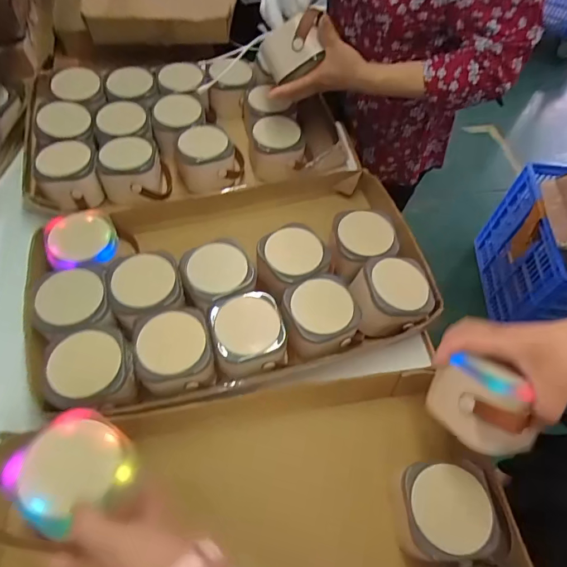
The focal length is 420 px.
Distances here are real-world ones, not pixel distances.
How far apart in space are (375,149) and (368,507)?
621mm

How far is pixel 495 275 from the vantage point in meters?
1.406

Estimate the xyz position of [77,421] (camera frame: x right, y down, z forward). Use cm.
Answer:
(-18.3, 12.2, 37.5)

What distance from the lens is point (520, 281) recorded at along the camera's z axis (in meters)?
1.248

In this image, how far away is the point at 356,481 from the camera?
0.551 m

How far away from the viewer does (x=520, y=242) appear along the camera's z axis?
125.1cm

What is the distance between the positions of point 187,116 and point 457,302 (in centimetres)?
112.6

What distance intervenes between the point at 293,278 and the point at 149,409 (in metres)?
0.234

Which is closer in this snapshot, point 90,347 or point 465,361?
point 465,361

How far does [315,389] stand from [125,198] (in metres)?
0.423

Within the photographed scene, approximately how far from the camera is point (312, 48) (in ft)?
1.974

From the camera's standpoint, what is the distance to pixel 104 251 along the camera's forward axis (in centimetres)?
56.6

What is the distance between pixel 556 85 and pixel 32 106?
90.80 inches

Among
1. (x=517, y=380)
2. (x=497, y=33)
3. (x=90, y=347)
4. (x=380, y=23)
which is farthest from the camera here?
(x=380, y=23)

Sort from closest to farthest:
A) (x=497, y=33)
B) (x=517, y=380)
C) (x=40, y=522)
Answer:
(x=40, y=522), (x=517, y=380), (x=497, y=33)

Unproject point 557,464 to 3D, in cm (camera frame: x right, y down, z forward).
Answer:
(30.0, 19.8, 46.2)

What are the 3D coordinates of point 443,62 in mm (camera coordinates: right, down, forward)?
(230, -317, 604)

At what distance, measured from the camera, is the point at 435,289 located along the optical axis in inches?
22.44

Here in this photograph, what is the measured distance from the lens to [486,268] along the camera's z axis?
1503 mm

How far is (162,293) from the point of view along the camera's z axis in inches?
20.57

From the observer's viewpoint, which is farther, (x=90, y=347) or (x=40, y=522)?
(x=90, y=347)

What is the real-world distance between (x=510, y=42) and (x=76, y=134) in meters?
0.653

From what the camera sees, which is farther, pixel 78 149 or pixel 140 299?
pixel 78 149
